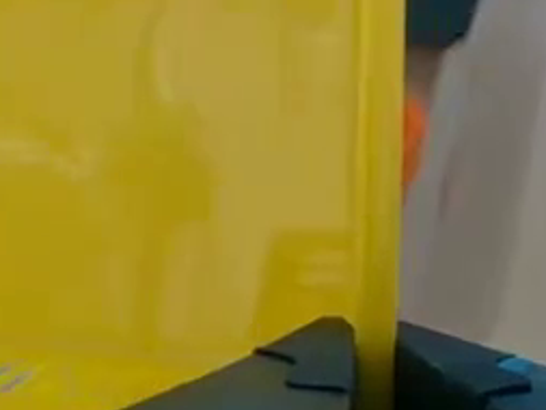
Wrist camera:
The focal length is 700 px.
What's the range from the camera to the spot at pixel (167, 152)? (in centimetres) 17.3 centimetres.
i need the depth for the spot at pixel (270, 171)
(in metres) 0.166 metres.
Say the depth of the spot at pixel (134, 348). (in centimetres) 17.6 centimetres.
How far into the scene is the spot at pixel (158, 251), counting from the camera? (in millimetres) 174 millimetres.
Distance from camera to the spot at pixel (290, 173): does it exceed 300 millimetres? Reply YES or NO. NO.
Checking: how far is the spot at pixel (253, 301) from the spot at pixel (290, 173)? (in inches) 1.2 inches.
